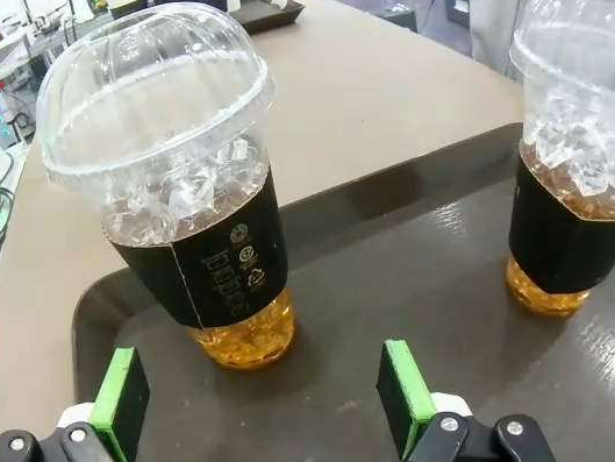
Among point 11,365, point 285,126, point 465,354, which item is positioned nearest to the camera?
point 465,354

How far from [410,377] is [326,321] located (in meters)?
0.142

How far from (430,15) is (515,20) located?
11.769 ft

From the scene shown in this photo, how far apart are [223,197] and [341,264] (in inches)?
5.68

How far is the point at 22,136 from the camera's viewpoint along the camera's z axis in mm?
2300

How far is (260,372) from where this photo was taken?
0.225 m

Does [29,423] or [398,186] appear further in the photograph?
[398,186]

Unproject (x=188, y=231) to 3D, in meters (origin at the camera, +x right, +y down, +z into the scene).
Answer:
(-0.041, 0.000, 0.142)

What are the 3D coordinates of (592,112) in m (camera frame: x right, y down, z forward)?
(0.103, -0.043, 0.124)

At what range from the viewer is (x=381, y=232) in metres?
0.292

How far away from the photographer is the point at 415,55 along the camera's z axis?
52.1 centimetres

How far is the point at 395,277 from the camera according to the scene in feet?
0.858

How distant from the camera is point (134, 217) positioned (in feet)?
0.453

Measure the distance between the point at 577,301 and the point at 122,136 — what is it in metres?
0.243

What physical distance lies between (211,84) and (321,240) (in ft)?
0.560

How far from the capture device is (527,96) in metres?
0.159

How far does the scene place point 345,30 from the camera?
0.627 meters

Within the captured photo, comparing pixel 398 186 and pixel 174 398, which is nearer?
pixel 174 398

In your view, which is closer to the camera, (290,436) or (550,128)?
(550,128)

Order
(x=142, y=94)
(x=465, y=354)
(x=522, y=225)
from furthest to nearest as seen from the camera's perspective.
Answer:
(x=465, y=354) → (x=522, y=225) → (x=142, y=94)

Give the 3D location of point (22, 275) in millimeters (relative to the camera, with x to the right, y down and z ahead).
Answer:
(-253, 40, 313)

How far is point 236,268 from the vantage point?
0.162m

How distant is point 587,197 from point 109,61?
19.3cm
